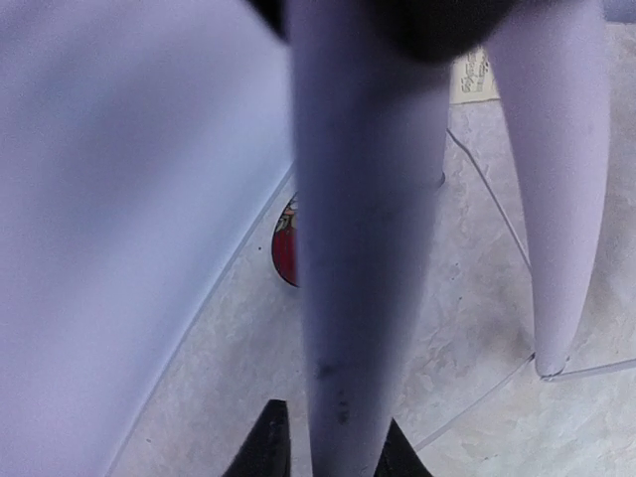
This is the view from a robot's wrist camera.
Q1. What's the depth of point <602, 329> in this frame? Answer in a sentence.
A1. Looking through the camera, point <602, 329> is about 0.178 meters away.

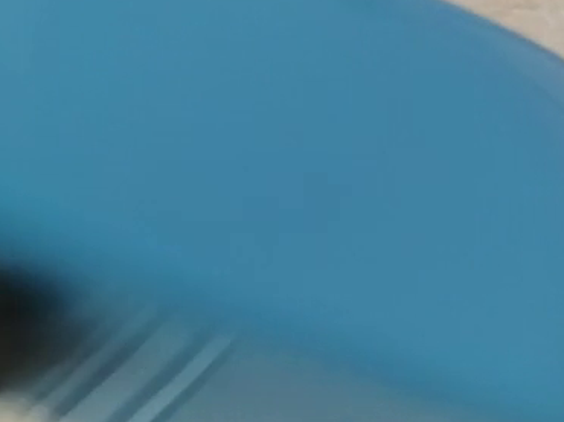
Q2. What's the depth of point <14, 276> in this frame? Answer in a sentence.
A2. Looking through the camera, point <14, 276> is about 0.074 meters away.

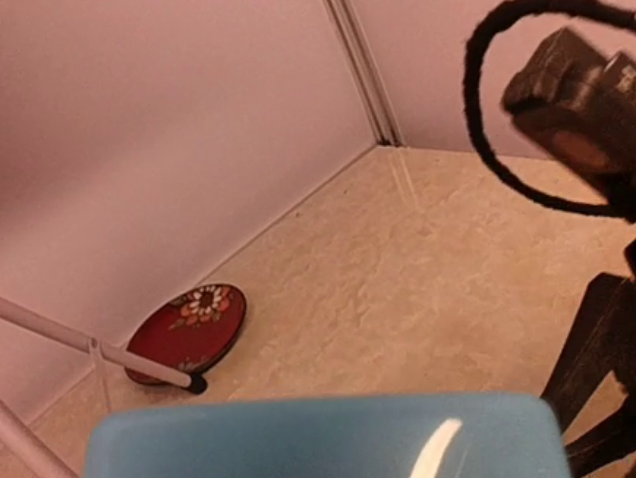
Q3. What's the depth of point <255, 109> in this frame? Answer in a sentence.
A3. Looking through the camera, point <255, 109> is about 0.720 meters away.

